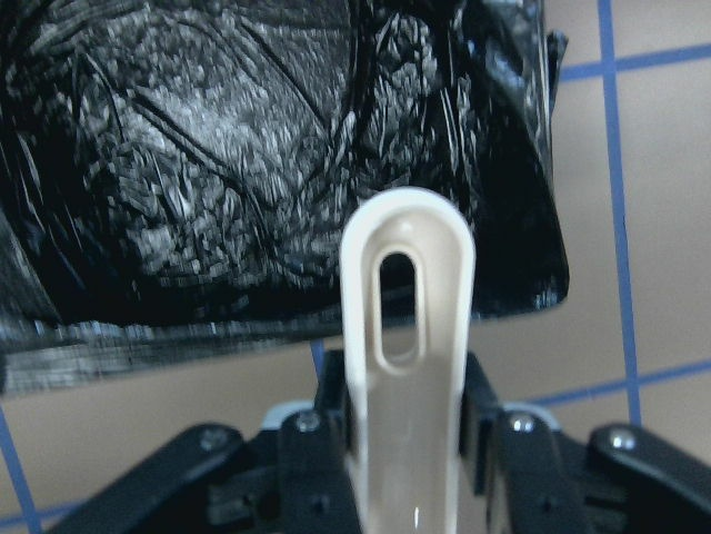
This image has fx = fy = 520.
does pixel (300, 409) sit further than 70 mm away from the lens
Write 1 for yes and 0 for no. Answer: 1
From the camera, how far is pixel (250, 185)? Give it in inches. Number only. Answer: 13.0
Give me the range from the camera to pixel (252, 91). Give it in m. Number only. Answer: 0.322
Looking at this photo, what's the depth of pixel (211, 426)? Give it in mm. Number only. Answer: 106
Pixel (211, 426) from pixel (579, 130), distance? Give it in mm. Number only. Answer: 342
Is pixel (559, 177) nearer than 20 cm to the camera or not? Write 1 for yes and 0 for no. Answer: 0
